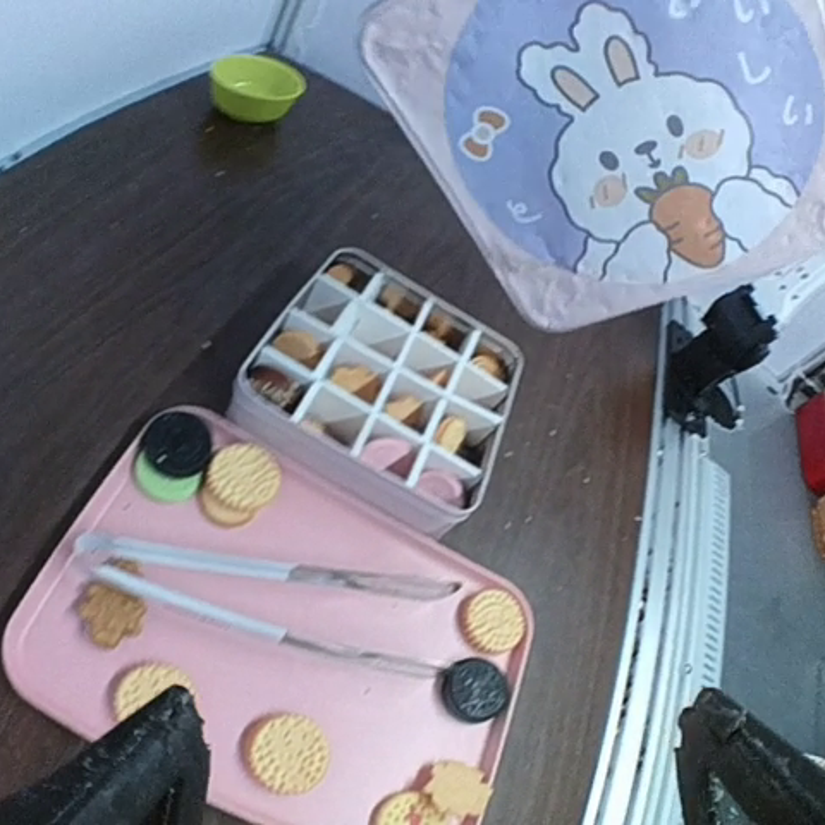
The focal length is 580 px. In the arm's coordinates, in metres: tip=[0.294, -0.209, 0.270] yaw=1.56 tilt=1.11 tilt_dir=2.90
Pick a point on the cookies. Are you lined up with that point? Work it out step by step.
Cookies: at (287, 750)
Going straight down, the gripper lands at: (253, 764)
Gap right in the image ≈ 0.019 m
Gap up in the image ≈ 0.011 m
Image right, in the arm's axes = (cos(yaw), sin(yaw)) = (cos(1.56), sin(1.56)) = (0.011, 1.000)
Image up, in the arm's axes = (-sin(yaw), cos(yaw)) = (-1.000, 0.011)
Move = gap right × image right + gap up × image up = 0.019 × (0.011, 1.000) + 0.011 × (-1.000, 0.011) = (-0.011, 0.019) m
New position = tip + move = (0.294, -0.209) + (-0.011, 0.019) = (0.283, -0.190) m
Distance to move = √((-0.011)² + 0.019²) = 0.022 m
Lined up (within 0.02 m)? 0.022 ≥ 0.02, so no
